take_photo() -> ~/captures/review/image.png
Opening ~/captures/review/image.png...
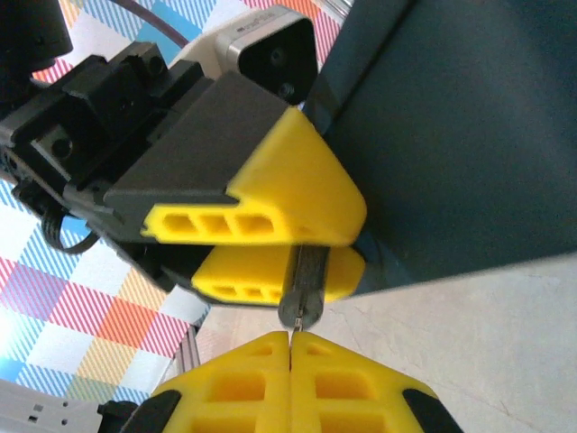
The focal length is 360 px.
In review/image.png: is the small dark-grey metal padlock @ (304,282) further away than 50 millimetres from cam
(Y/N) Y
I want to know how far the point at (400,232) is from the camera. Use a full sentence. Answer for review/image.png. The distance between the lens and the point at (400,232) is 102 millimetres.
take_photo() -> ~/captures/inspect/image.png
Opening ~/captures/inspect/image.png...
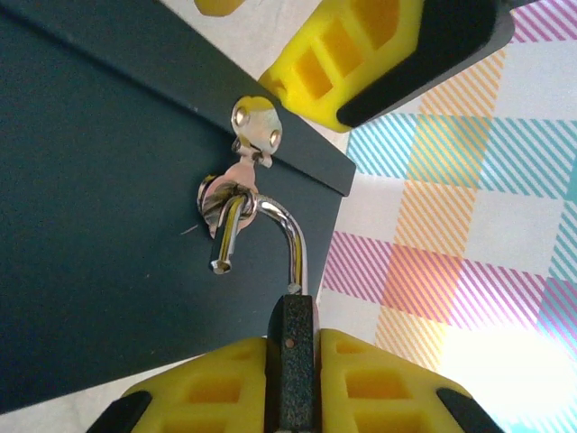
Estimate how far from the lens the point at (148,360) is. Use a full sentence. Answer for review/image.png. The z-distance from the camera to the point at (148,360) is 734 millimetres.
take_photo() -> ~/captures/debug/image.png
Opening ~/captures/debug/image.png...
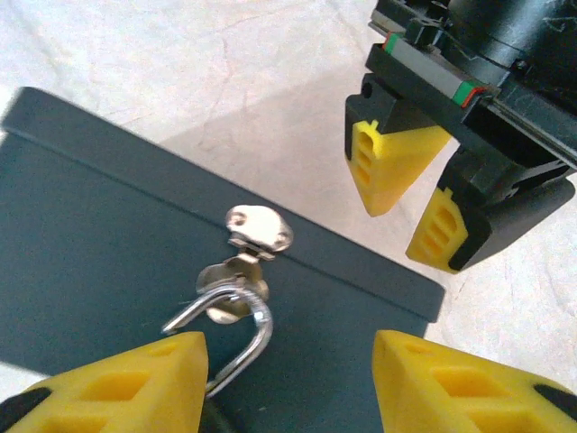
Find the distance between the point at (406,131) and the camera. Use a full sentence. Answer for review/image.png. The depth at the point at (406,131) is 83 millimetres.
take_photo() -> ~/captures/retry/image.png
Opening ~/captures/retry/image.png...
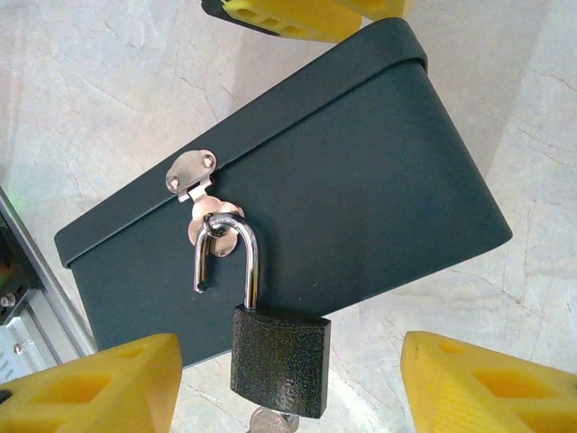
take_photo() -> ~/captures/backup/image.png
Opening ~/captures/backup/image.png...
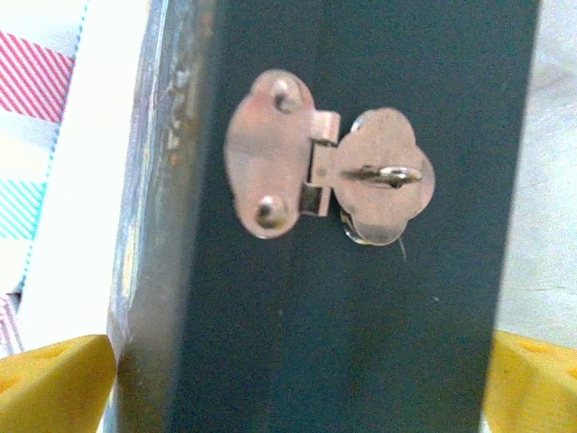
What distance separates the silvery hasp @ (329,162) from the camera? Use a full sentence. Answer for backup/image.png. Looking through the camera, the silvery hasp @ (329,162) is about 62 millimetres away.
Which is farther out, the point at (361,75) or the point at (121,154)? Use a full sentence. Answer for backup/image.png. Comparing the point at (361,75) with the point at (121,154), the object at greater depth is the point at (121,154).
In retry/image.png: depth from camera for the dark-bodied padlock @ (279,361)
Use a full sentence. The distance from the camera to the dark-bodied padlock @ (279,361) is 105 millimetres.
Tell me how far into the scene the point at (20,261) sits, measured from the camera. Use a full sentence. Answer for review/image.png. The camera is separated from the point at (20,261) by 617 millimetres.
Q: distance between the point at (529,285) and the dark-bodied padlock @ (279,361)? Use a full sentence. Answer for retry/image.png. The direct distance between the point at (529,285) and the dark-bodied padlock @ (279,361) works out to 166 millimetres.
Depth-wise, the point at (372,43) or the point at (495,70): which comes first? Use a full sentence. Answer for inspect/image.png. Between the point at (372,43) and the point at (495,70), the one that comes first in depth is the point at (372,43).
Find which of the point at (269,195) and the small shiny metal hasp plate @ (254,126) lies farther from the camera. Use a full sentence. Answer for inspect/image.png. Between the point at (269,195) and the small shiny metal hasp plate @ (254,126), the object deeper in the scene is the point at (269,195).
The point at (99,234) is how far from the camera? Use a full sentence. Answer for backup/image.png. The distance between the camera and the point at (99,234) comes out to 329 millimetres.
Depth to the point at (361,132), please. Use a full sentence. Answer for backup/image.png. Measured from the camera, the point at (361,132) is 64 millimetres away.
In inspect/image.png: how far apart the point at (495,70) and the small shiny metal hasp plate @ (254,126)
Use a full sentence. The distance from the point at (495,70) to the small shiny metal hasp plate @ (254,126) is 434 millimetres.
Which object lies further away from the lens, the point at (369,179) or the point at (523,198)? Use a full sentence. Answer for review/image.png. Of the point at (369,179) and the point at (523,198), the camera is farther from the point at (369,179).
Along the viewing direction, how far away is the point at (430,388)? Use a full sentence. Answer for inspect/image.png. From where the picture was taken, the point at (430,388) is about 63 millimetres away.
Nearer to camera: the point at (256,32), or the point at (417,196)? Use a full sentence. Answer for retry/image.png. The point at (256,32) and the point at (417,196) differ in depth, and the closer of them is the point at (417,196).
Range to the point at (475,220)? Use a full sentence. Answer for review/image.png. The estimated depth of the point at (475,220) from the camera is 77 millimetres.
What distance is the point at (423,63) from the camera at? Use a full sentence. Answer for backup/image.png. The point at (423,63) appears at a camera distance of 72 millimetres.
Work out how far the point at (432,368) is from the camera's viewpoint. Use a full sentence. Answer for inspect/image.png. Relative to the camera, the point at (432,368) sits at a depth of 452 millimetres.
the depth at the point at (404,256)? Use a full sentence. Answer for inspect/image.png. The point at (404,256) sits 464 millimetres from the camera.
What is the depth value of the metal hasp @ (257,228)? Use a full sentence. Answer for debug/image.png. Along the camera's viewing axis, the metal hasp @ (257,228) is 119 millimetres out.
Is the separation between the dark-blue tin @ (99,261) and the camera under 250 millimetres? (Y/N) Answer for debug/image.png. Y
